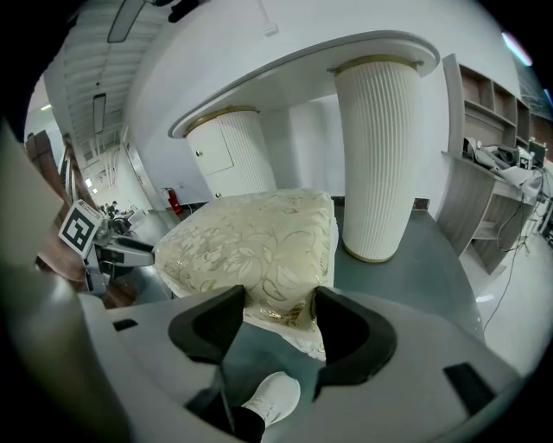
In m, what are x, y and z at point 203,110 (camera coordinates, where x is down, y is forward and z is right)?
(-0.404, 0.361, -0.273)

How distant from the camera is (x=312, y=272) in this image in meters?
0.100

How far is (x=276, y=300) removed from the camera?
9.5cm

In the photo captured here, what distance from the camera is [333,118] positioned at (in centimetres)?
60.2

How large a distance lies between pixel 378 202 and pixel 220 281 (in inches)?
17.17

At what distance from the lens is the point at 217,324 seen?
0.209 feet

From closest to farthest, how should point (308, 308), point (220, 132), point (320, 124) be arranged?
1. point (308, 308)
2. point (220, 132)
3. point (320, 124)

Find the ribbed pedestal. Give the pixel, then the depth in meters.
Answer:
(380,156), 0.275 meters

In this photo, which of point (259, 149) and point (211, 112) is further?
point (259, 149)

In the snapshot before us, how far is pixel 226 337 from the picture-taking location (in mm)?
70

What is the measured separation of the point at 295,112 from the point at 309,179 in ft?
1.443

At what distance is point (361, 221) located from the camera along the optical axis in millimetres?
403

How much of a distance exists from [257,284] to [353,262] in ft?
1.696

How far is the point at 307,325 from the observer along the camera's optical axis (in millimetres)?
89

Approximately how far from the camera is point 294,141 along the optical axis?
0.762m

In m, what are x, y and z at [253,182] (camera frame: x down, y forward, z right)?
(-0.185, 0.626, -0.117)

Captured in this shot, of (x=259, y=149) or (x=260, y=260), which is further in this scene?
(x=259, y=149)

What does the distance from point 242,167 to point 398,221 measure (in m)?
0.656
